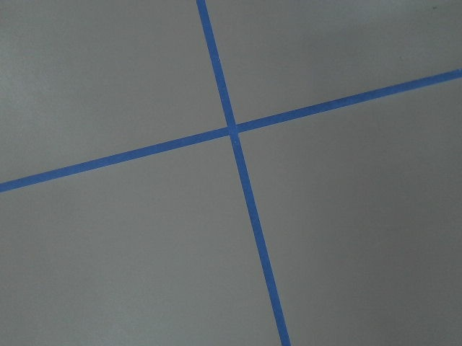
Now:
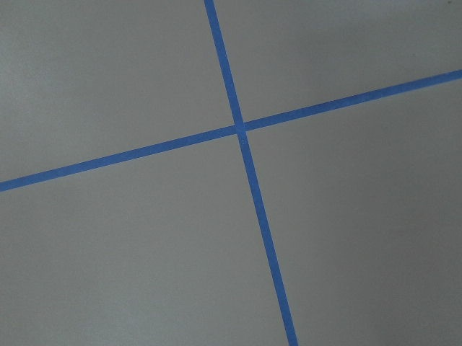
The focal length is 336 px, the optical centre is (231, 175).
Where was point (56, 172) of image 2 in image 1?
[55, 173]
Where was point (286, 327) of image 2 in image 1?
[279, 324]
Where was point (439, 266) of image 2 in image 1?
[429, 264]
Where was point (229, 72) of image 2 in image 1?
[222, 76]
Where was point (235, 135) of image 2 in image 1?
[228, 137]
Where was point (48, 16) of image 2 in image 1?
[48, 23]
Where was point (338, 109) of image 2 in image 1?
[328, 111]
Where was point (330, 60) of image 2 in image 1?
[320, 64]
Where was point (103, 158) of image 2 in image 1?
[100, 160]
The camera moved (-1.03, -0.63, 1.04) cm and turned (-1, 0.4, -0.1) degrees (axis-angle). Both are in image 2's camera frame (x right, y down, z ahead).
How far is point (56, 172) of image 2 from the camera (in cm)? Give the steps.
Same point in image 1: (55, 173)
Lens distortion: small
Without the rotation = (55, 173) rotated by (1, -0.4, 0.1) degrees = (52, 167)
Shift in y = 167 - 172 = -5 px, too small to triangulate
Depth by eye: about 36.9 cm
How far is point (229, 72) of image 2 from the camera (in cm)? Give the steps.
Same point in image 1: (222, 76)
Lens distortion: small
Without the rotation = (222, 76) rotated by (1, -0.4, 0.1) degrees = (220, 70)
Shift in x = 220 - 229 = -9 px, too small to triangulate
Depth by eye: about 36.8 cm
